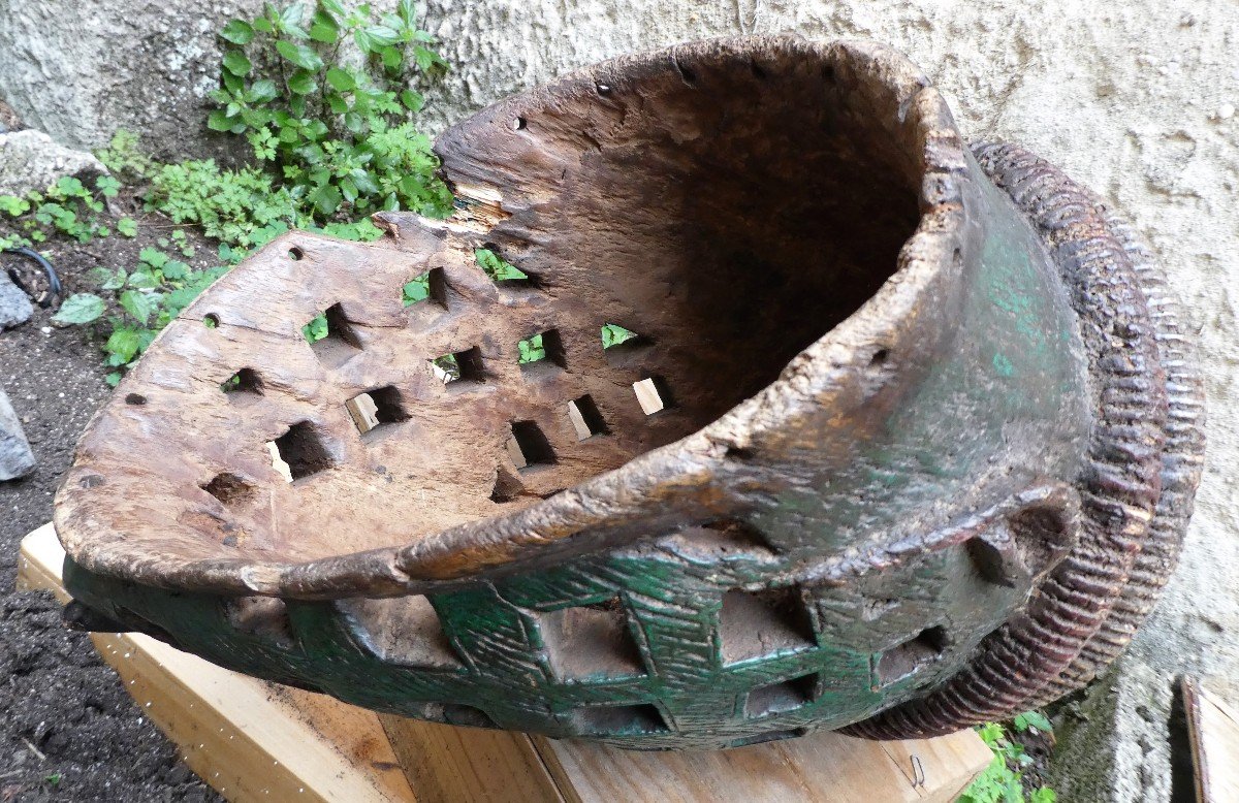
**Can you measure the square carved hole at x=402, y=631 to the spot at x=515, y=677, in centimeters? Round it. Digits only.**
4

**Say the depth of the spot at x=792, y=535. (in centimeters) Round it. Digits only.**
37

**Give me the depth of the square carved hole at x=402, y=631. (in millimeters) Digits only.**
407

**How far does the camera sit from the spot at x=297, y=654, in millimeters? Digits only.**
414

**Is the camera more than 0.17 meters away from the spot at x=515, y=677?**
yes

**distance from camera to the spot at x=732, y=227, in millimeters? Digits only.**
597

